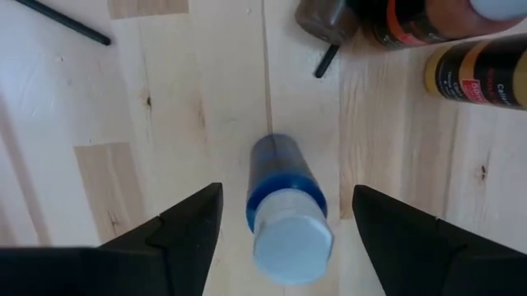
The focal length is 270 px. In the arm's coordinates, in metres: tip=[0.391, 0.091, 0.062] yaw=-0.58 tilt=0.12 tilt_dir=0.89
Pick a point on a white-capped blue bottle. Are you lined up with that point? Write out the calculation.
White-capped blue bottle: at (283, 205)
Where the gripper would land: (289, 194)
Gap right in the image ≈ -0.004 m
Gap up in the image ≈ 0.004 m
Image right, in the arm's axes = (cos(yaw), sin(yaw)) = (cos(-0.58), sin(-0.58)) = (0.836, -0.548)
Image up, in the arm's axes = (-sin(yaw), cos(yaw)) = (0.548, 0.836)
Move = gap right · image right + gap up · image up = -0.004 · (0.836, -0.548) + 0.004 · (0.548, 0.836) = (-0.001, 0.006) m
Target = tip + move = (0.391, 0.091) + (-0.001, 0.006) = (0.390, 0.097) m
Distance to move = √((-0.001)² + 0.006²) = 0.006 m
Lined up (within 0.02 m)? 0.006 < 0.02, so yes
